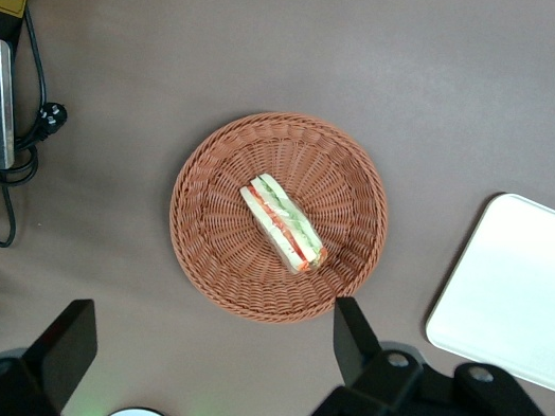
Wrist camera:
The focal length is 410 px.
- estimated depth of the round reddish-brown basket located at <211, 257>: 23.4 inches
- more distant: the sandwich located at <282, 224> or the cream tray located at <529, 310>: the cream tray
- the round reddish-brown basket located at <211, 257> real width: 11.5 inches
